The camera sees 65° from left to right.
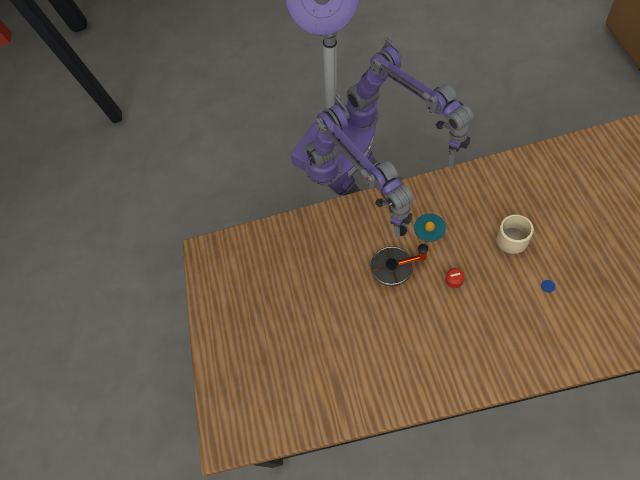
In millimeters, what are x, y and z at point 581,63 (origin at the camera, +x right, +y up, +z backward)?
(1740, 1174, -3309)

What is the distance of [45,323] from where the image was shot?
316.9 centimetres

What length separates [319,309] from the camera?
200.4 cm

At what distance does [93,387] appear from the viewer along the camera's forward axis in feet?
9.566

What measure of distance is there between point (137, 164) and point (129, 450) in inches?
76.78

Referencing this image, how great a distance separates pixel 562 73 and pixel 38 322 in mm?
3783

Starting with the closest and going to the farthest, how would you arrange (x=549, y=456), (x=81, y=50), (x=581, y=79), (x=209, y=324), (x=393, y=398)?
(x=393, y=398) → (x=209, y=324) → (x=549, y=456) → (x=581, y=79) → (x=81, y=50)

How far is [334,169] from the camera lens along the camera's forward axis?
2.259 m

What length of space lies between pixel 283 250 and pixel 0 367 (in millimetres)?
2181

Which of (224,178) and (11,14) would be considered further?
(11,14)

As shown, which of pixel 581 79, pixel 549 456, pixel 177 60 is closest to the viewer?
pixel 549 456

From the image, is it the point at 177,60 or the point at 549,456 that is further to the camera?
the point at 177,60

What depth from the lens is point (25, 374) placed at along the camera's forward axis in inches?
119.45

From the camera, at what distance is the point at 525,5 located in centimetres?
362.7

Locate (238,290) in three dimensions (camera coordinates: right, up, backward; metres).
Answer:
(-0.345, -0.214, -2.108)

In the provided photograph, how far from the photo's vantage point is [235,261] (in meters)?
2.173

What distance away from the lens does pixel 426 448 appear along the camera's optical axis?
2.453 m

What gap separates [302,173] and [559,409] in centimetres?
201.8

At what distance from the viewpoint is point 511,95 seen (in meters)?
3.297

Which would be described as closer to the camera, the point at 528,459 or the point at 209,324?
the point at 209,324

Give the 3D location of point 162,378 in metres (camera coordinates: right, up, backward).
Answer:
(-0.907, -0.797, -2.863)

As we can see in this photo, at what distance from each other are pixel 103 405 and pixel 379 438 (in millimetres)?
1582

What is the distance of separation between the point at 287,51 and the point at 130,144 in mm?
1394
